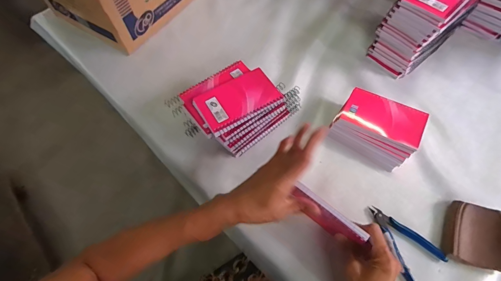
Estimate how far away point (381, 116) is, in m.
0.49
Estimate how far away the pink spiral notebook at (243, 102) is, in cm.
48.4
